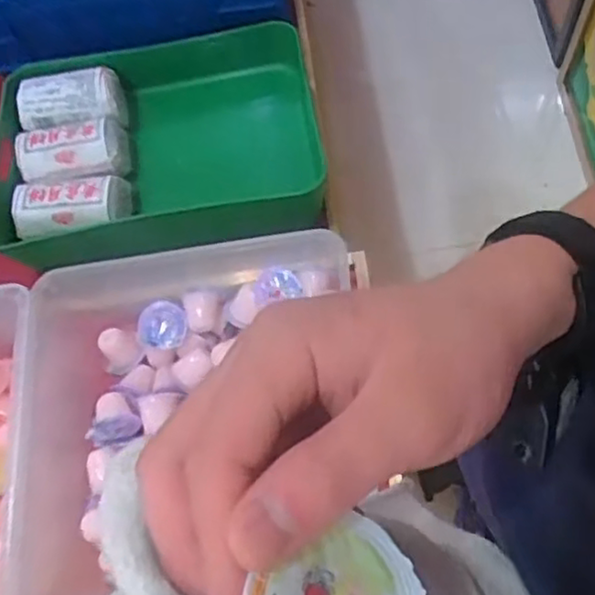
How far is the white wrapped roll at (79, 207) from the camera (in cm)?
80.6
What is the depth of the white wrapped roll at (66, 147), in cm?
86.9
